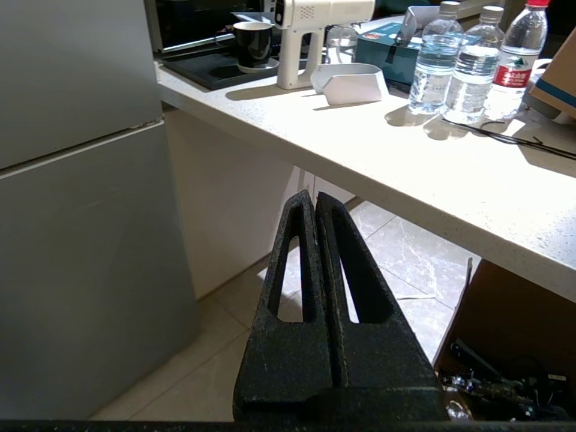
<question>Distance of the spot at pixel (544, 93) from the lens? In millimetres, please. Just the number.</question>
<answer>662</answer>
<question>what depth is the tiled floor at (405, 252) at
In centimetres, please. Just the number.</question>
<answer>164.0</answer>
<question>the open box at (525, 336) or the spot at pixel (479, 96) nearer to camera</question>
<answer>spot at pixel (479, 96)</answer>
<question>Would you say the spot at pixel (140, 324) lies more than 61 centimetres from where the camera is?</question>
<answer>Yes</answer>
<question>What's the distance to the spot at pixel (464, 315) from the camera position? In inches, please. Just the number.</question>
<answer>45.0</answer>
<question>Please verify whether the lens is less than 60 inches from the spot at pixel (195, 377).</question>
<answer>Yes</answer>
